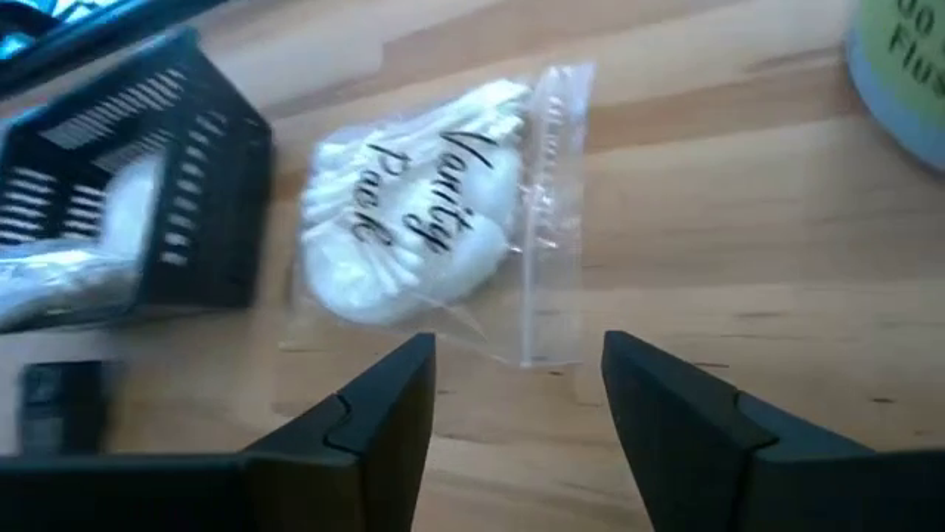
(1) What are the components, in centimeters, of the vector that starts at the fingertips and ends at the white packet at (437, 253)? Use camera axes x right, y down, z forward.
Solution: (-2.3, -2.2, 2.4)
